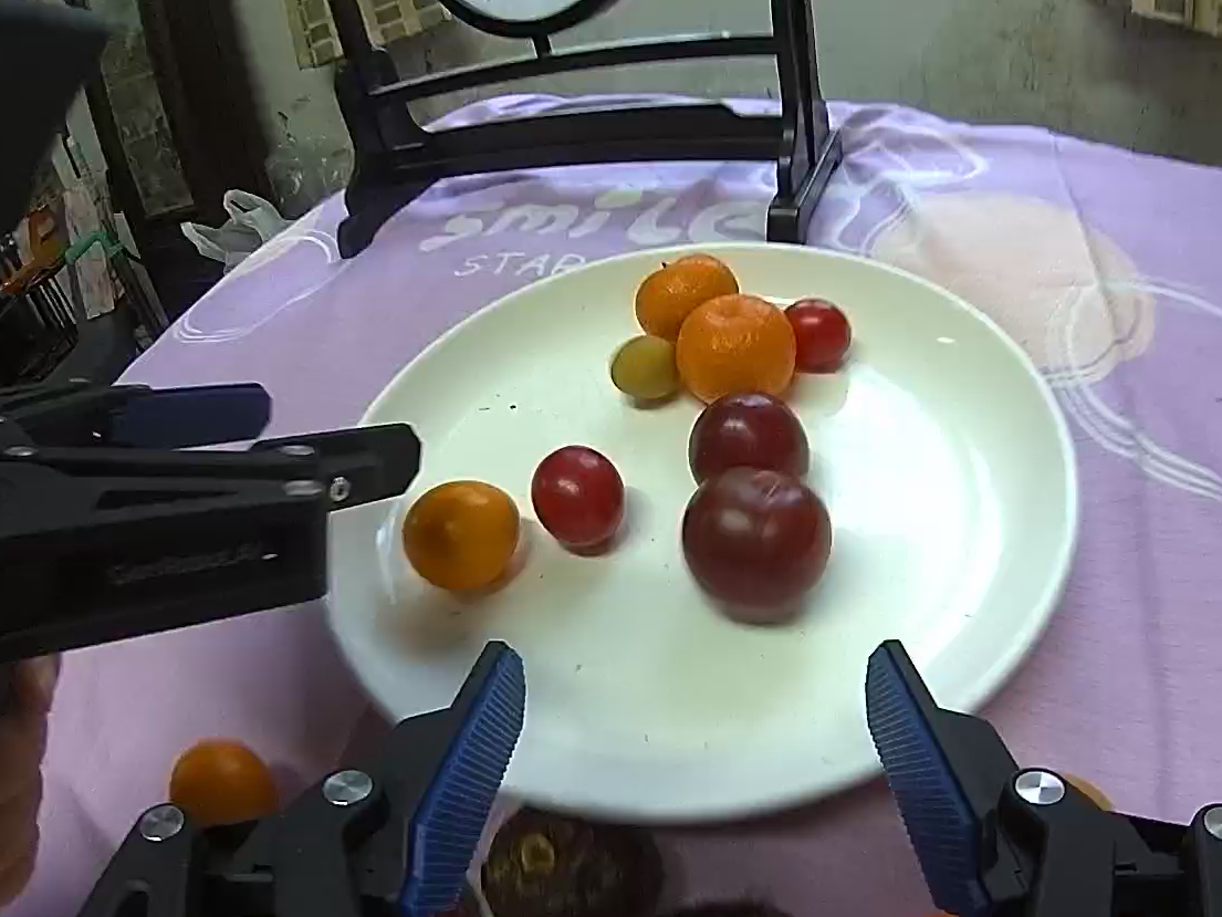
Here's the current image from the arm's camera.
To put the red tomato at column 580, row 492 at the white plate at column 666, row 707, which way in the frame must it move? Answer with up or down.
Down.
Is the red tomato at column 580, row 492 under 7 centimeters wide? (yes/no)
Yes.
